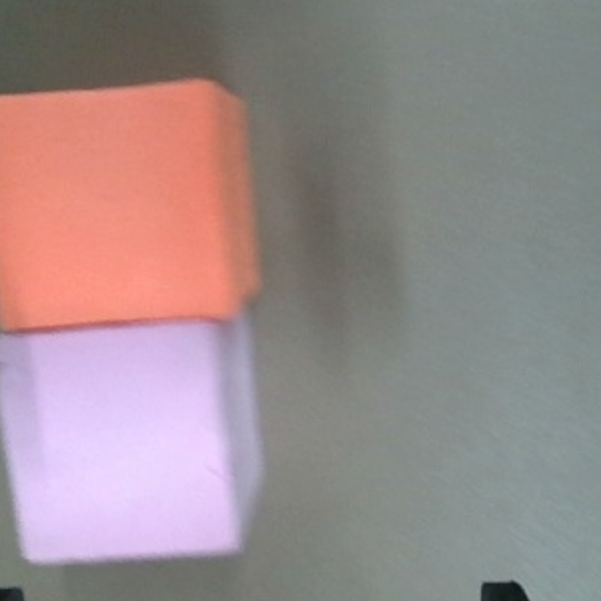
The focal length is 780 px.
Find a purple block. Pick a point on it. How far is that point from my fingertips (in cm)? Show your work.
Where the fingertips would meet: at (255, 594), depth: about 16.4 cm
Purple block: at (126, 420), depth: about 19.8 cm
Forward = object depth - fingertip depth = 19.8 - 16.4 = 3.4 cm
Right of the fingertips: about -3.5 cm
Down from the fingertips: about -3.2 cm
Distance = sqrt(forward^2 + right^2 + down^2) = sqrt(3.4^2 + (-3.5)^2 + (-3.2)^2) = 5.8 cm
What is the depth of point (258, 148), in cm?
24.3
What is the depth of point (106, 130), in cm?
18.6
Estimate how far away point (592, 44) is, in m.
0.234
